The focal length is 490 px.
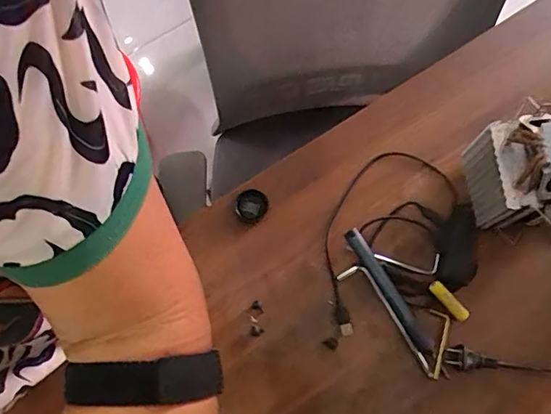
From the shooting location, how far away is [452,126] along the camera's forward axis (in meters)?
0.629

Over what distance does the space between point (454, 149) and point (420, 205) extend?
0.280ft

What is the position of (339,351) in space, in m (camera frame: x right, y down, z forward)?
(0.070, 0.159, 0.544)

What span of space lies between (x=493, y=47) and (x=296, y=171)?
12.66 inches

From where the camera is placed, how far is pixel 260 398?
52.9cm

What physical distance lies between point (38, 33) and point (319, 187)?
45.3 cm

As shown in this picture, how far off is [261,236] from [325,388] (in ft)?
0.596

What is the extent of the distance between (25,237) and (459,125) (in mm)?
560

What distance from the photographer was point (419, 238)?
0.582m

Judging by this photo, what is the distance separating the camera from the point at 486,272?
1.935ft

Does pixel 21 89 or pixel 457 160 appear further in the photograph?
pixel 457 160

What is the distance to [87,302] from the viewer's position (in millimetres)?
226

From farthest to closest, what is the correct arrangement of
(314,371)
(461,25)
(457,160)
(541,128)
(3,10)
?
(461,25) → (457,160) → (314,371) → (541,128) → (3,10)

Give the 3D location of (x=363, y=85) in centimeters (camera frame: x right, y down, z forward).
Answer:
(14.9, -20.6, 84.1)

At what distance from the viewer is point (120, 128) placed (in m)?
0.216

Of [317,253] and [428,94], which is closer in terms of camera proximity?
[317,253]

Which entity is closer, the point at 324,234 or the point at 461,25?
the point at 324,234

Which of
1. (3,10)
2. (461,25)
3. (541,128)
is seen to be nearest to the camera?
(3,10)

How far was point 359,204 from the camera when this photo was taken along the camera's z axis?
591mm

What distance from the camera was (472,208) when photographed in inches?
23.37

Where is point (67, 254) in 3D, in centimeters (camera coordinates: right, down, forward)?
(-8.7, 2.0, 20.0)

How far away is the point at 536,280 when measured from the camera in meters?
0.587

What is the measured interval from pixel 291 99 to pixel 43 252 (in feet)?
2.410
